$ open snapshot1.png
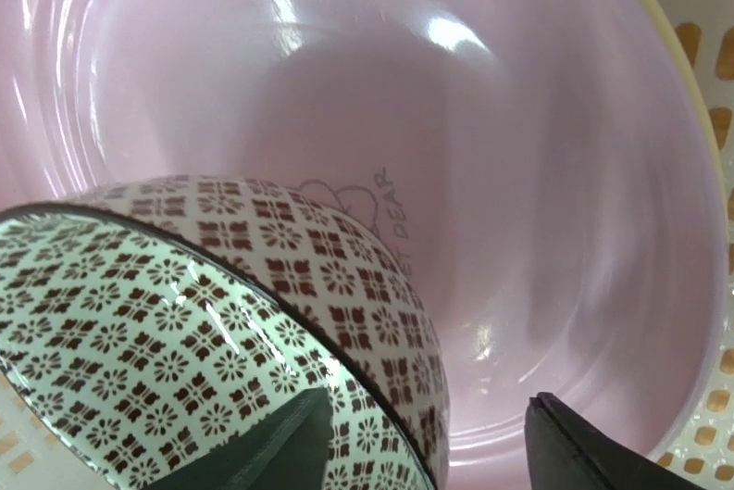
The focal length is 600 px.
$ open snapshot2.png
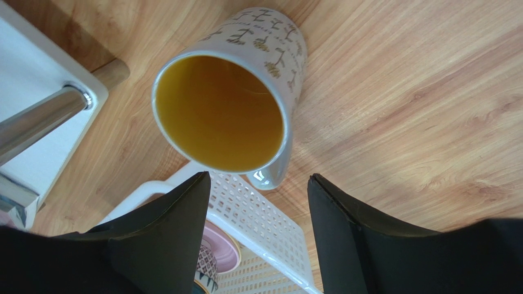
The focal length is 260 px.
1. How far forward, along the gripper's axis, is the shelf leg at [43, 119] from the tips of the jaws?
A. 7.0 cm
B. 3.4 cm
A.
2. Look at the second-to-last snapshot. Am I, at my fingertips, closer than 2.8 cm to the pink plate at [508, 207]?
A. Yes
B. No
B.
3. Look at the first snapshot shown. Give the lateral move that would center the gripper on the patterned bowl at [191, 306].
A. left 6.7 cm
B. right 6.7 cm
A.
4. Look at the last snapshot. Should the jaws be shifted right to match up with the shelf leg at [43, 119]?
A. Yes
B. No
B.
